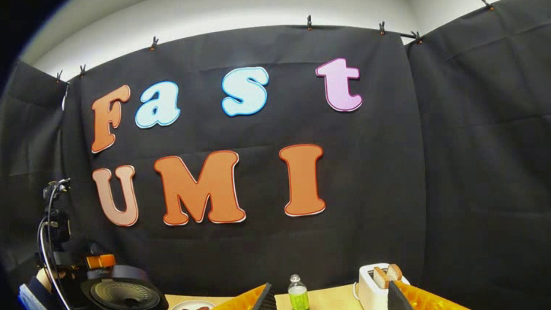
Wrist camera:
distance camera the green bottle seen at (298,297)
(in mm) Number only. Answer: 602
For my depth test, please say which of the white toaster seen at (377,290) and the spot at (229,103) is the farther object. Answer: spot at (229,103)
Who is nearer to the camera, the spot at (323,67) or the spot at (474,98)? Answer: spot at (474,98)
Estimate depth: the spot at (229,79). (in mm) Number only. Answer: 916
Quick one: depth of the spot at (298,39)? (in mm) Number only. Answer: 931
